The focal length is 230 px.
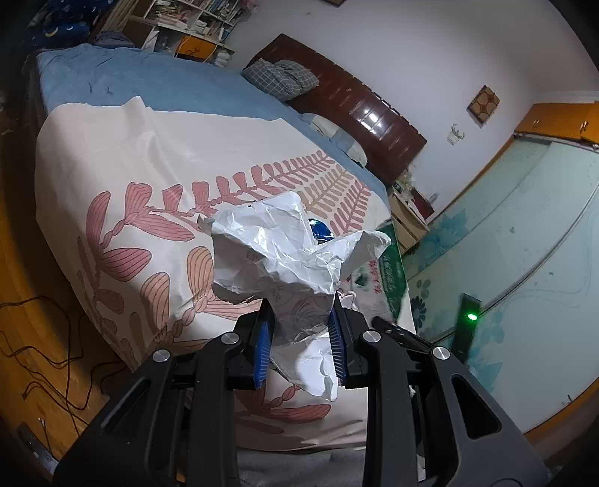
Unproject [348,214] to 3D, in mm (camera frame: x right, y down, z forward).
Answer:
(165, -88, 765)

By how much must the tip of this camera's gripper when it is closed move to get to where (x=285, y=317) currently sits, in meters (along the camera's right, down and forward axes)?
(-0.006, 0.002, -0.024)

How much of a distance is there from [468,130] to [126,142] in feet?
8.39

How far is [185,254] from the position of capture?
215 mm

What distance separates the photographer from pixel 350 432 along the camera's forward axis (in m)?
0.20

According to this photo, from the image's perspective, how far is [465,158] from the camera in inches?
69.27

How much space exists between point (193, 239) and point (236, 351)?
20.2cm

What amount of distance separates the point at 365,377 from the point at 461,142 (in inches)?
98.09

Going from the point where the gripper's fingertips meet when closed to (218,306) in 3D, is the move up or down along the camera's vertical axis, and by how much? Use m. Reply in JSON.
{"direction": "down", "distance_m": 0.025}

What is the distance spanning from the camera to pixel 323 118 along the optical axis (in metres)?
1.75

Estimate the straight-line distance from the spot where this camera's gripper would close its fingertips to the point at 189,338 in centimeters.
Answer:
11.9

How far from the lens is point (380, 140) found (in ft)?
6.09

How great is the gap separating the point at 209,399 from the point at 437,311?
1.50 meters

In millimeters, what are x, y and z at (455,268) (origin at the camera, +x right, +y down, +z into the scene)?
(1068, 186, 1318)

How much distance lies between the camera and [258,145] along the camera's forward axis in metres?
0.68

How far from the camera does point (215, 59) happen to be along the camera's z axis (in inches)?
68.04

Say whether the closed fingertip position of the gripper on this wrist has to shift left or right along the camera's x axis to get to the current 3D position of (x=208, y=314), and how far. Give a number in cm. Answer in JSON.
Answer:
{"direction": "left", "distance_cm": 8.1}

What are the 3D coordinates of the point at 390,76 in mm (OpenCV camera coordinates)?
(866, -1568, 1663)

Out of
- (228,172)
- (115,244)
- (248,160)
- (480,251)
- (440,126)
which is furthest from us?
(440,126)

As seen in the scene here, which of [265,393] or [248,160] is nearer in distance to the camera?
[265,393]

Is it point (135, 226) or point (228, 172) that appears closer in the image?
point (135, 226)

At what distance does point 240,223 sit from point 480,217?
193.4 cm

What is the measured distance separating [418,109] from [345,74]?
2.512 feet

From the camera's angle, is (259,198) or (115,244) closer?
(115,244)

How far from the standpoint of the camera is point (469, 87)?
56.72 inches

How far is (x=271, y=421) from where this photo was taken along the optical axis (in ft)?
0.64

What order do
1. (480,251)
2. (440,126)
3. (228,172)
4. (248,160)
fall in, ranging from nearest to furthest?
(228,172) → (248,160) → (480,251) → (440,126)
